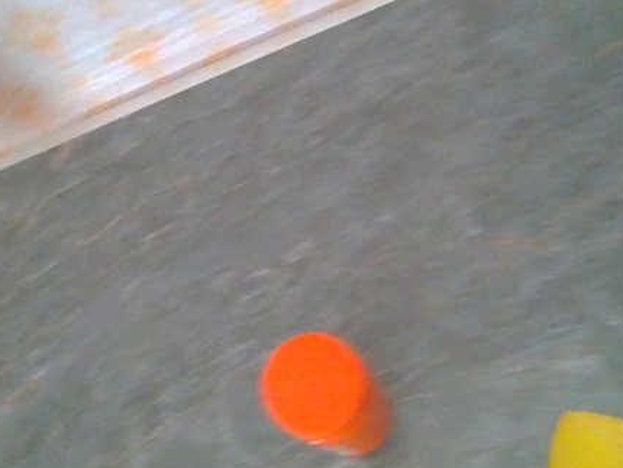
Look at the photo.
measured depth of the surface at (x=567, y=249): 38.6 cm.
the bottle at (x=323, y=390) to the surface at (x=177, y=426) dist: 17.1 cm.
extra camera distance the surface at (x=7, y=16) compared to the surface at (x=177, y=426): 8.0 cm.
